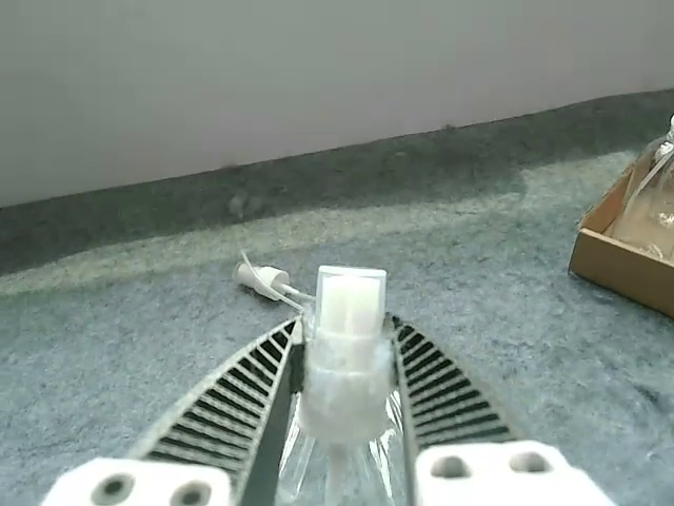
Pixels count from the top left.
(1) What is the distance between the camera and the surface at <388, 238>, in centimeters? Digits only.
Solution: 40.1
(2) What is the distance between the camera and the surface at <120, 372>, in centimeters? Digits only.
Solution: 32.2
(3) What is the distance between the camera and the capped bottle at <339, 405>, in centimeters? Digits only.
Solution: 11.9
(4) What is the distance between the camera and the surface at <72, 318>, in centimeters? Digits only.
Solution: 36.3
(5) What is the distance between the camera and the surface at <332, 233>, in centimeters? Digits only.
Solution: 41.2
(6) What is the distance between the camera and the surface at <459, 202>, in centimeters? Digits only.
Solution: 42.8
